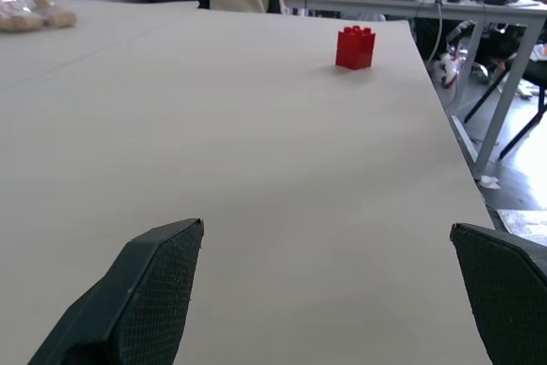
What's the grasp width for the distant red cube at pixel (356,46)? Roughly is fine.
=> 0.05m
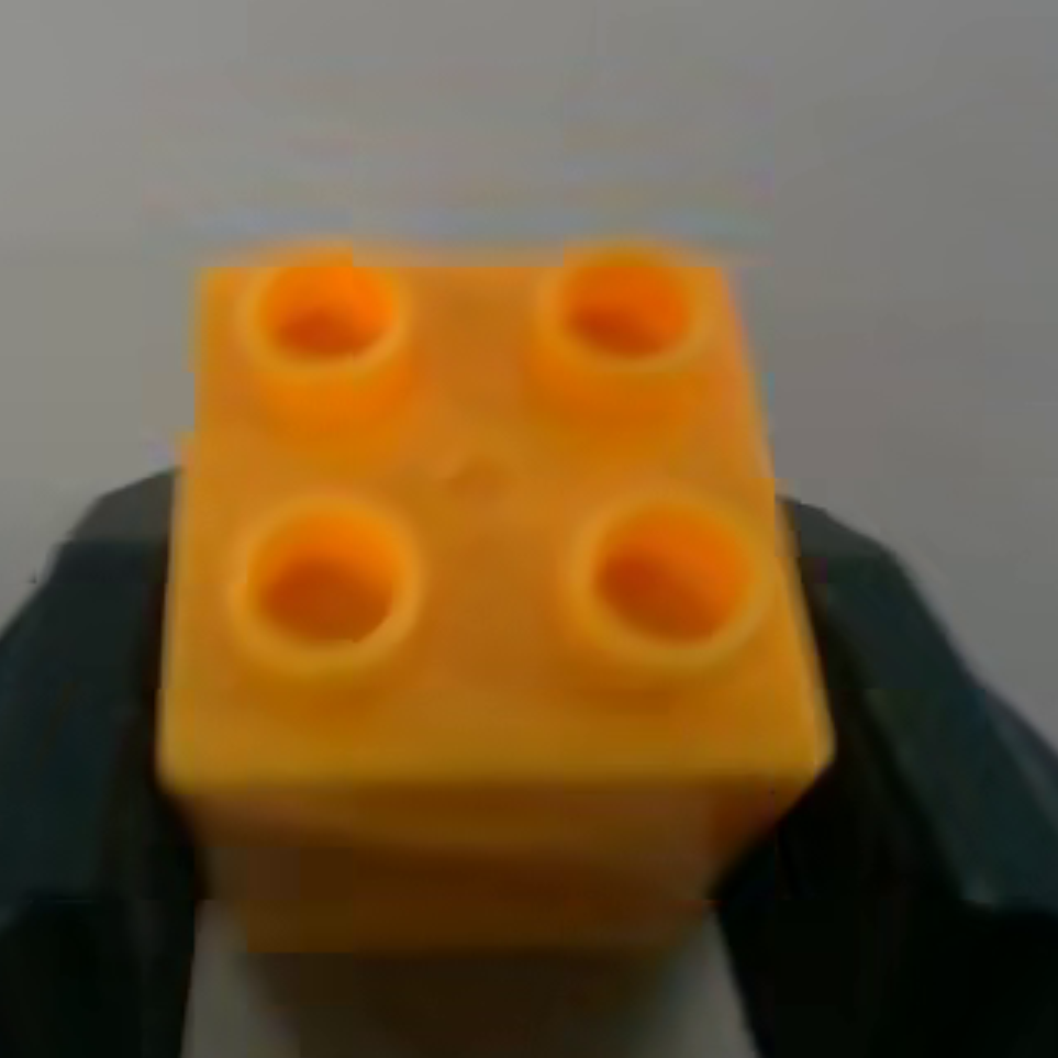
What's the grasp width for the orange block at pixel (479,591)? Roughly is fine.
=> 0.03m
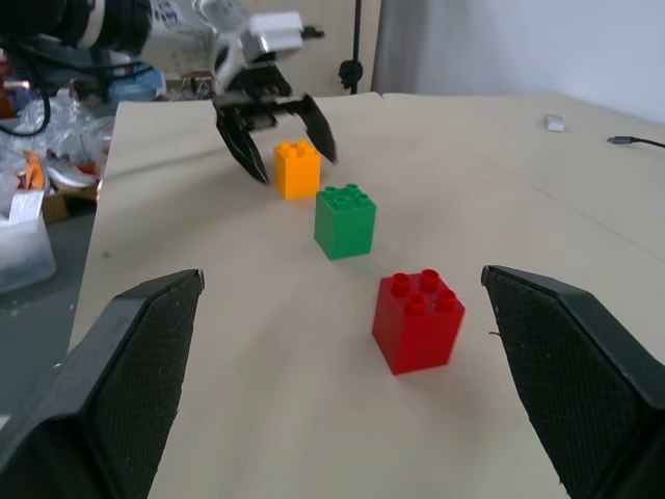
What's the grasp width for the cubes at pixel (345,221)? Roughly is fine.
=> 0.04m
